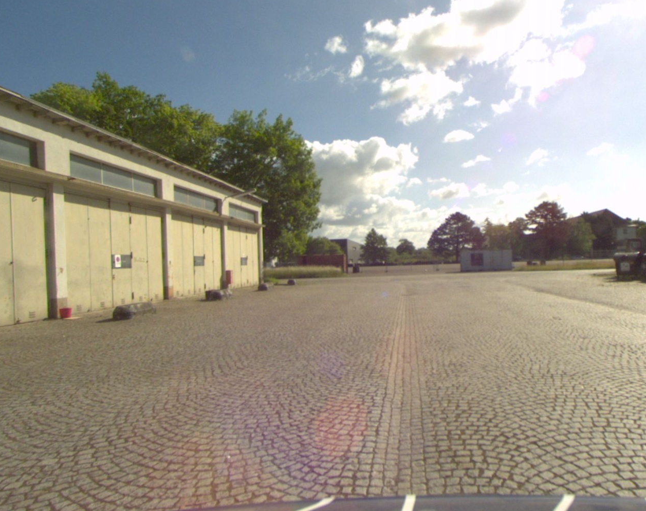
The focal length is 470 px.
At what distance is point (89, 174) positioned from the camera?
53.2ft

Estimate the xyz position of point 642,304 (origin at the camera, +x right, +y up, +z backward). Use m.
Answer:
(9.62, -1.45, -12.44)

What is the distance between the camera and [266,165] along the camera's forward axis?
35.3 meters

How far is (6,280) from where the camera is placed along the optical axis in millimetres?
13103

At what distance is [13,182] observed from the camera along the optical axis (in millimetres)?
13436

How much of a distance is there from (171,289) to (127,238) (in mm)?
3254

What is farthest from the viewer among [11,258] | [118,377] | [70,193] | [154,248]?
[154,248]

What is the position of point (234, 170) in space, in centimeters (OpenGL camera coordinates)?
(-549, 568, -3347)

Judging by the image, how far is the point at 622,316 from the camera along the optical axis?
10403mm

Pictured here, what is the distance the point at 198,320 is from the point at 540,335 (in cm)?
940

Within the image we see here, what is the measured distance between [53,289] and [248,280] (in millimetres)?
15629

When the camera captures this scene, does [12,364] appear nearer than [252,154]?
Yes

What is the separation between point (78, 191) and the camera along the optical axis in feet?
50.8

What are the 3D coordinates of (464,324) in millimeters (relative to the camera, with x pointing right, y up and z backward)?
(3433, -1625, -10634)

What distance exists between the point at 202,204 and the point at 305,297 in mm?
7168

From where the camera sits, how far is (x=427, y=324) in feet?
37.8

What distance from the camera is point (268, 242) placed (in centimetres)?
3465

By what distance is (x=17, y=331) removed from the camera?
13089 mm

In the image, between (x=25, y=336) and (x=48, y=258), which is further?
(x=48, y=258)

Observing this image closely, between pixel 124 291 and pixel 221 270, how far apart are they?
8.32m

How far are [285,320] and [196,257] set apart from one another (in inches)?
423

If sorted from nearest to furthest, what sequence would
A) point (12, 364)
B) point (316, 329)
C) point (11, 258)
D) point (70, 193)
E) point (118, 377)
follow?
point (118, 377) < point (12, 364) < point (316, 329) < point (11, 258) < point (70, 193)

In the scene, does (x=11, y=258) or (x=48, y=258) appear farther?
(x=48, y=258)
